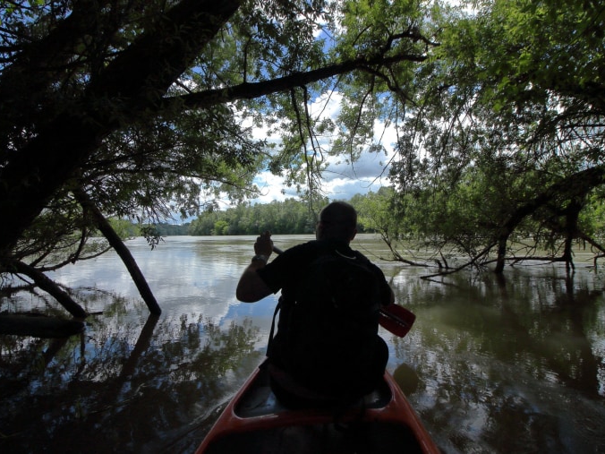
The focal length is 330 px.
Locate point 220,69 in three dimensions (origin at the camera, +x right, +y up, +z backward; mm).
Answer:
(-1571, 3000, -6175)

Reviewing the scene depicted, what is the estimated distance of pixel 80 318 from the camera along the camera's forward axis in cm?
647

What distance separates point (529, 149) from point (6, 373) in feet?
30.6

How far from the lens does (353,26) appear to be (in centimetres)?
575

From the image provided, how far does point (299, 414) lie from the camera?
1.75 meters

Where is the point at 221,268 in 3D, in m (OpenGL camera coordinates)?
(-3.50, -1.76, -13.90)

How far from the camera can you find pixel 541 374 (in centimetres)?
439

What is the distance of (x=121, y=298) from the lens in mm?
8775

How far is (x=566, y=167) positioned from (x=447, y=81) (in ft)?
9.96

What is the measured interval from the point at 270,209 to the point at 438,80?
4.35 m

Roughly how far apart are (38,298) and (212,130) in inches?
346

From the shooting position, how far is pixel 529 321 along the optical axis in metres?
6.87

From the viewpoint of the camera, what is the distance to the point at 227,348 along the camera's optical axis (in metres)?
5.39

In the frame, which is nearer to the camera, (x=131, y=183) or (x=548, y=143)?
(x=131, y=183)

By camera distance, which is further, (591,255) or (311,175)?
(591,255)

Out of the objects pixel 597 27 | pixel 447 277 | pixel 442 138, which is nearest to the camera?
pixel 597 27

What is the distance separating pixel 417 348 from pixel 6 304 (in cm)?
952

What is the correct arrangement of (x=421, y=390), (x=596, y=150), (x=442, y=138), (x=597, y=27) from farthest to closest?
1. (x=442, y=138)
2. (x=596, y=150)
3. (x=421, y=390)
4. (x=597, y=27)

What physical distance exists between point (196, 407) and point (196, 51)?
361 cm

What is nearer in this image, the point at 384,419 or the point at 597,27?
the point at 384,419

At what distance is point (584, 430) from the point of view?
10.5 feet

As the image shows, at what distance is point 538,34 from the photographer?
4.52m

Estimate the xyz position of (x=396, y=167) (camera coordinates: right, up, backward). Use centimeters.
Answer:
(199, 128, -707)
